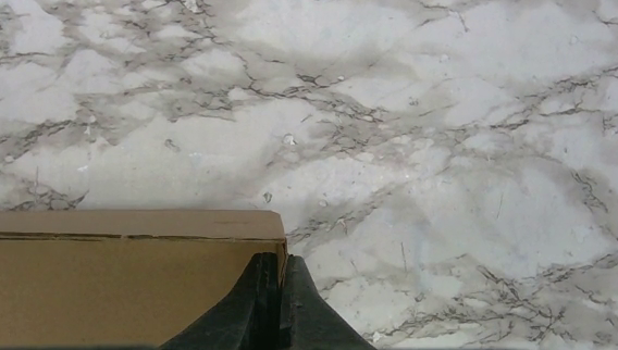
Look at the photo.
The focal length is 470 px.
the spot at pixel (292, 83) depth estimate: 35 cm
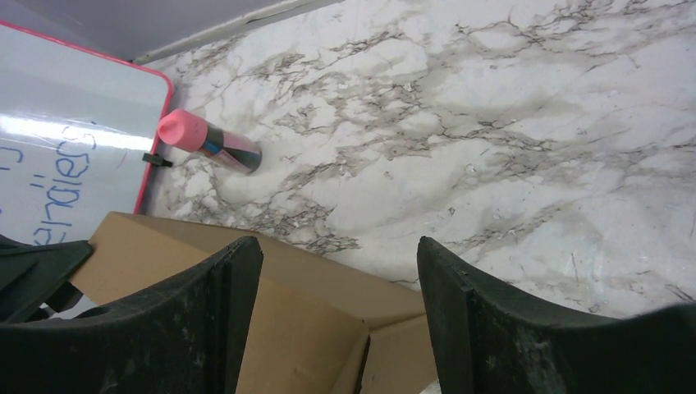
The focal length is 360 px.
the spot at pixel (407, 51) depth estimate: 41 cm
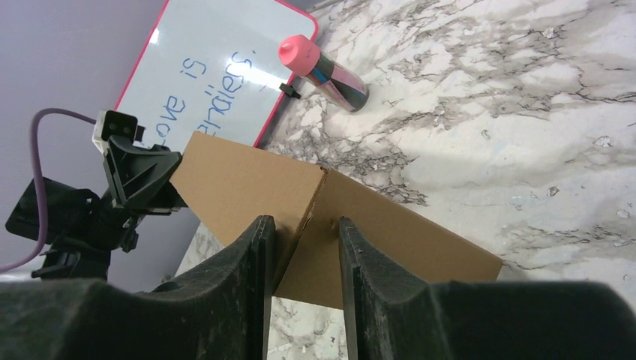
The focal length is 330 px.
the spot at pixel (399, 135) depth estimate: 38 cm
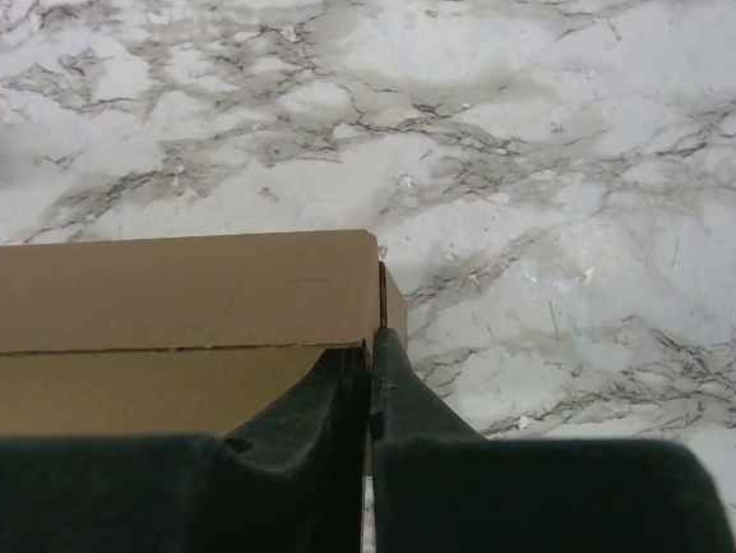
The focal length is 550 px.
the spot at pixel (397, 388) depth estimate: 10 cm
